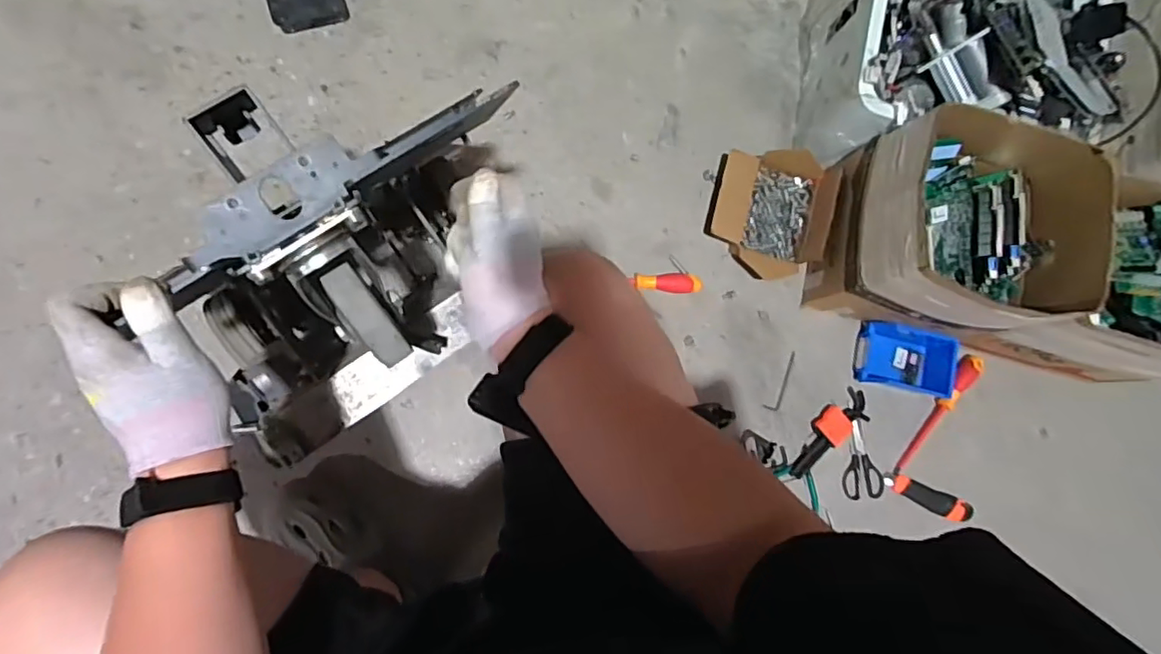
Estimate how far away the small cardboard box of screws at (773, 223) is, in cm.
96.9
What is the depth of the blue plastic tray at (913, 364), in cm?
98.3
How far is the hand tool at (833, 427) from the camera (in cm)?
96.9
